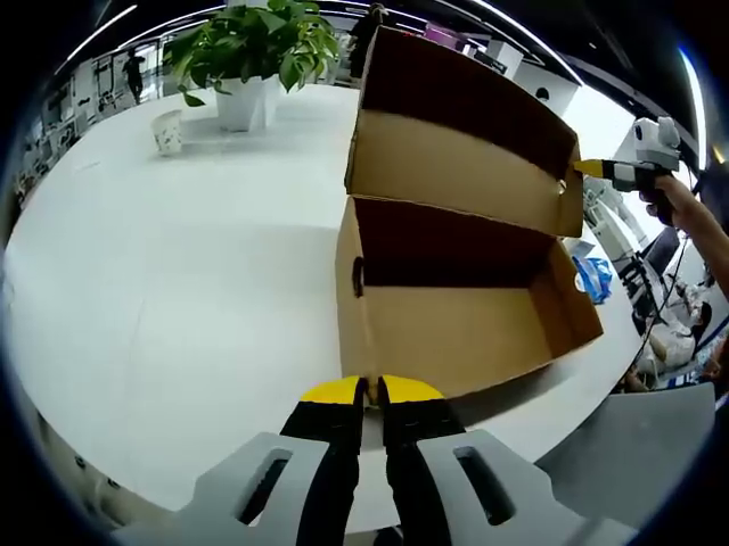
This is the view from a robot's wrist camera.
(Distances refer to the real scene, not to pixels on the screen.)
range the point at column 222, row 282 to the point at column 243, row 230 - 74 mm.
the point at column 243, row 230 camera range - 253 mm.
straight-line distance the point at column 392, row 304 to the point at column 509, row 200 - 200 mm.
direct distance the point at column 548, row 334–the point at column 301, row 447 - 332 mm.
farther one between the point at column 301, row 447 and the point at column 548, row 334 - The point at column 548, row 334.
